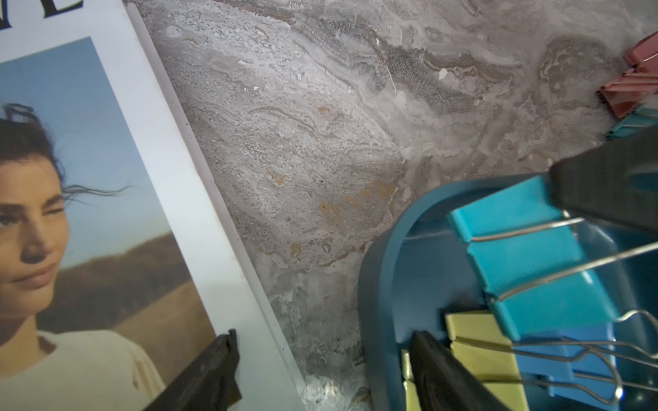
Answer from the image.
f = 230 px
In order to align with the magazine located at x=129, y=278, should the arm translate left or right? left
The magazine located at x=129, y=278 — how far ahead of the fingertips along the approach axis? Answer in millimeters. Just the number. 9
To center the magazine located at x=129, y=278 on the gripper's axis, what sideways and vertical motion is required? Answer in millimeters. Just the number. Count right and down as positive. -80, -21
